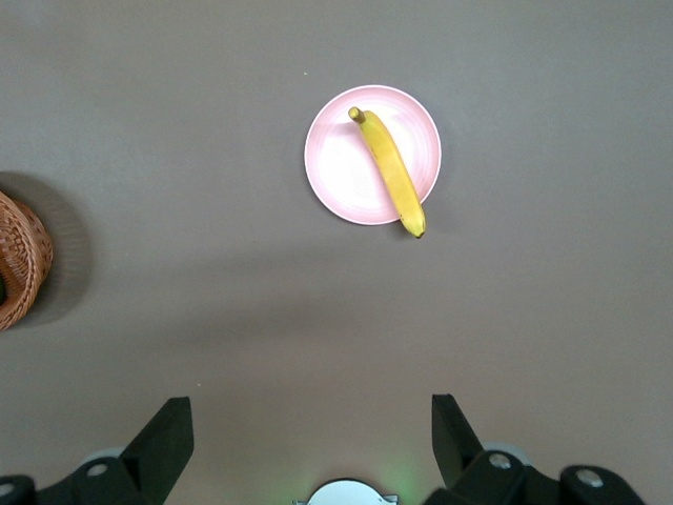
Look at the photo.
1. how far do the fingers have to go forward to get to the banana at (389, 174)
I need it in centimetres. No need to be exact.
41
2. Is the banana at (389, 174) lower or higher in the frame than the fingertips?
higher
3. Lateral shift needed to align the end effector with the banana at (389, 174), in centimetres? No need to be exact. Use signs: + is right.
+8
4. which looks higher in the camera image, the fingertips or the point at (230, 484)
the fingertips
